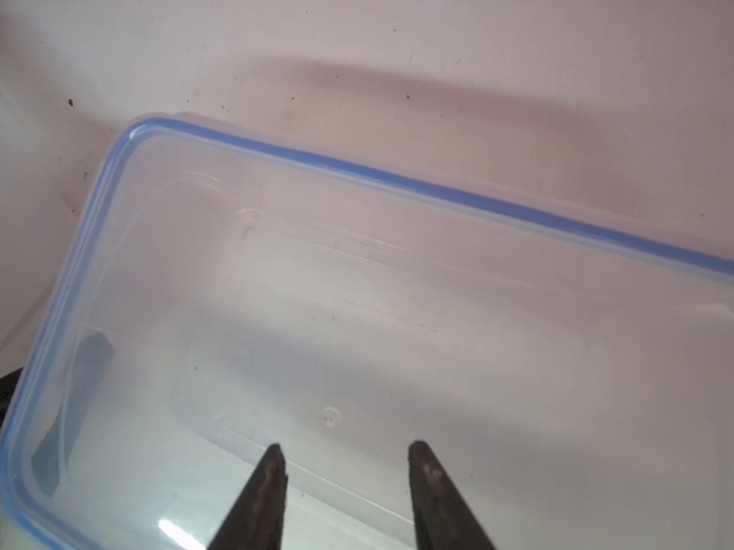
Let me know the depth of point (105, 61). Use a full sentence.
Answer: The depth at point (105, 61) is 245 mm.
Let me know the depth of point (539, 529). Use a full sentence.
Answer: The depth at point (539, 529) is 169 mm.
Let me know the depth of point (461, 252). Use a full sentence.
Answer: The depth at point (461, 252) is 189 mm.
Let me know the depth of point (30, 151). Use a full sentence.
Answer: The depth at point (30, 151) is 245 mm.
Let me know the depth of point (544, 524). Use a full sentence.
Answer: The depth at point (544, 524) is 169 mm.
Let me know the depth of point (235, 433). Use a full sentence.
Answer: The depth at point (235, 433) is 194 mm.
